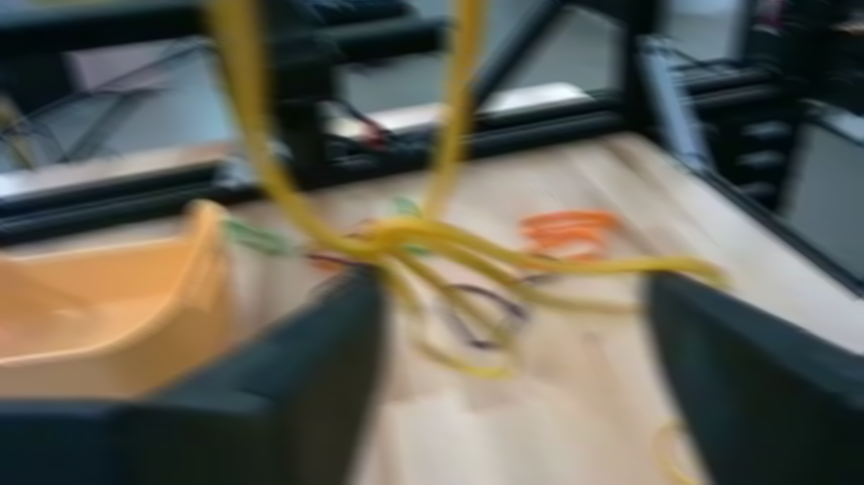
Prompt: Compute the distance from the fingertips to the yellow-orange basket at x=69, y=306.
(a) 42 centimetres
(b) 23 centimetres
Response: a

